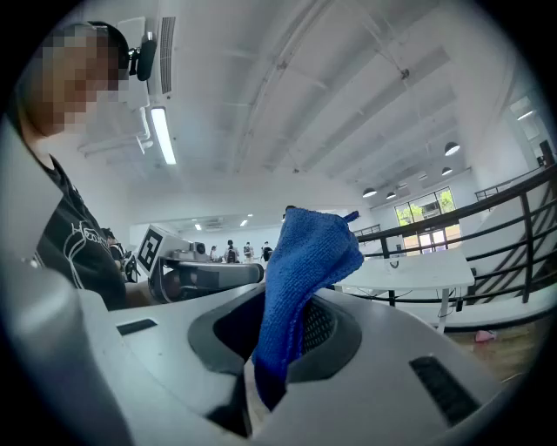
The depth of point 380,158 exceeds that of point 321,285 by 4.1 m.
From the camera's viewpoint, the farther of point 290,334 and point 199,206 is point 199,206.
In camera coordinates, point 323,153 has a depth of 3.9 m.
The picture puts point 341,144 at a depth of 3.6 m.
